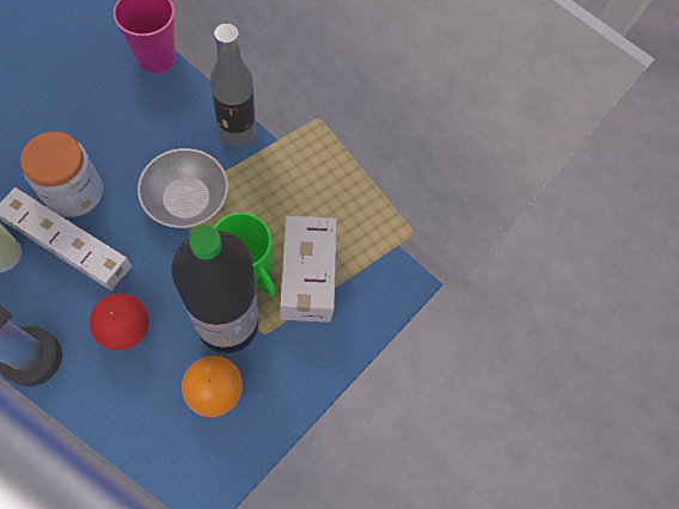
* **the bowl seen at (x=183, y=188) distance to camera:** 0.963 metres.
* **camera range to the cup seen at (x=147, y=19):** 1.014 metres.
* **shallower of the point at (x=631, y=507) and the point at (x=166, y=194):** The point at (x=166, y=194).
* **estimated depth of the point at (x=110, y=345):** 0.823 metres.
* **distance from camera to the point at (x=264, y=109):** 1.874 metres.
